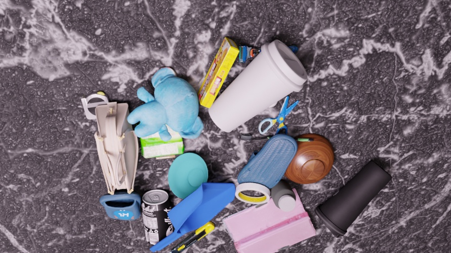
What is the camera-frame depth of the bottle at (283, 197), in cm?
124.2
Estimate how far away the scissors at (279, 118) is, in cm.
117.8
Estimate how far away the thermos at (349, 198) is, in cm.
127.4
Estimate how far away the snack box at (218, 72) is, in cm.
107.4
